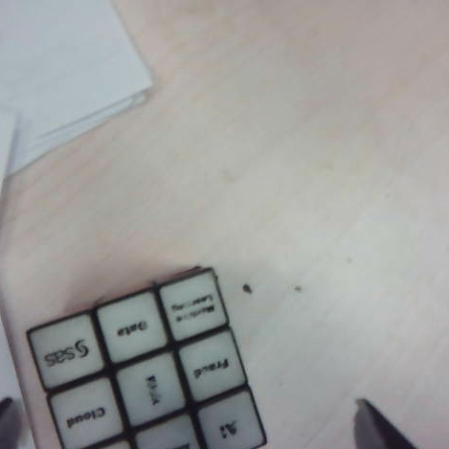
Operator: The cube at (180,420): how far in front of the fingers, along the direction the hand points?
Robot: 2.1 centimeters
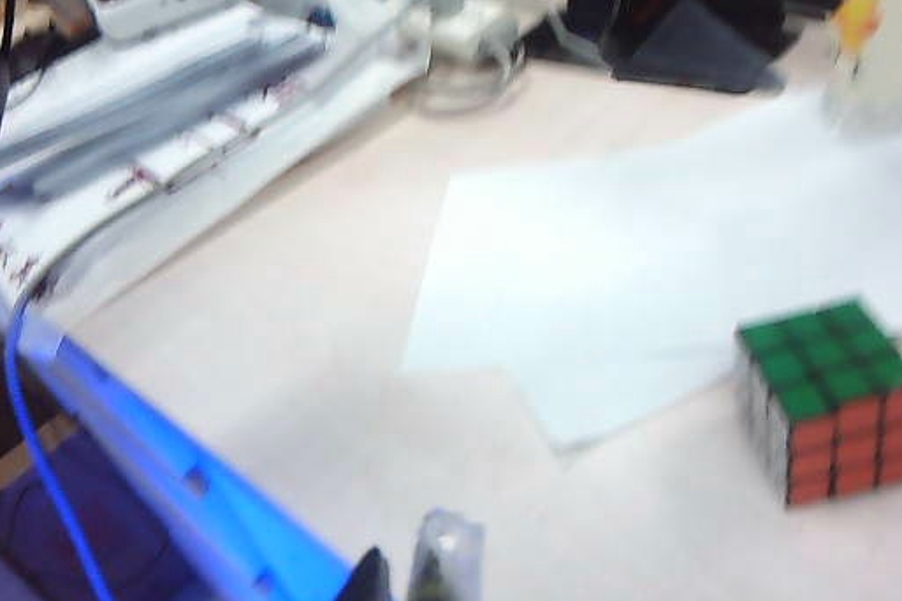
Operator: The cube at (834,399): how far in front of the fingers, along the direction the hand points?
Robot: 18.3 centimeters
